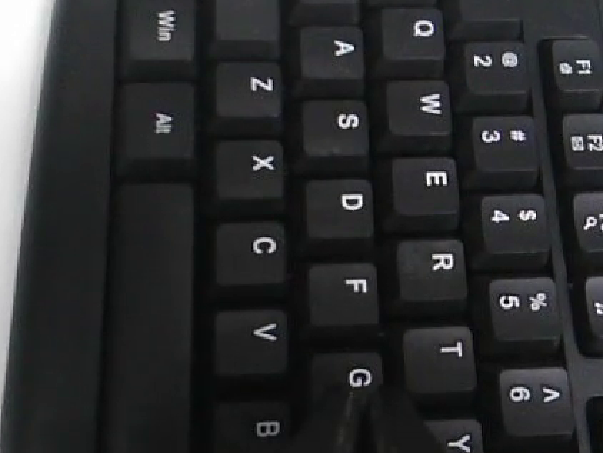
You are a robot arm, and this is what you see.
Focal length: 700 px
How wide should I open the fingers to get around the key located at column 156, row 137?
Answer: 1.7 centimetres
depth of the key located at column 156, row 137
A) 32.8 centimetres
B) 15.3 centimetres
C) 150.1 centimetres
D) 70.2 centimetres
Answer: B
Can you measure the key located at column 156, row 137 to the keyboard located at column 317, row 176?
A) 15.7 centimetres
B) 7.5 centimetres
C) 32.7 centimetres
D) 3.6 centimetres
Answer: D
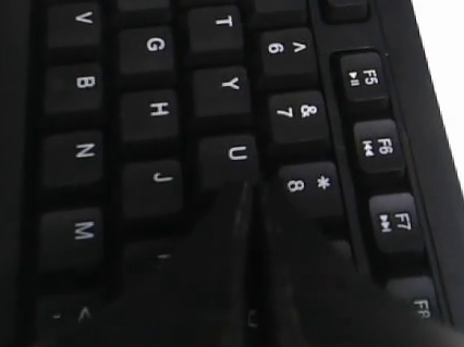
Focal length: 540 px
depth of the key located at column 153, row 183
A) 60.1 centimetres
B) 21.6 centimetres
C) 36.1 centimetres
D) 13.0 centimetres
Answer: D
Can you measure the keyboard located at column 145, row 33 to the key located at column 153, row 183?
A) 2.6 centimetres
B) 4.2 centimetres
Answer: B
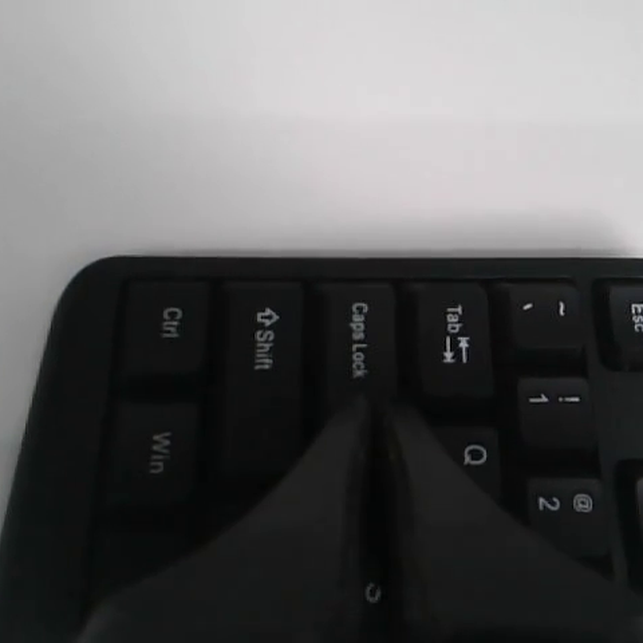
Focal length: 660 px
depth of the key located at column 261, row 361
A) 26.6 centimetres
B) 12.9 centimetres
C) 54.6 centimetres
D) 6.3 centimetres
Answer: B
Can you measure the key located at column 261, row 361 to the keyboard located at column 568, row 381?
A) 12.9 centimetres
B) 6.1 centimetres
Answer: B
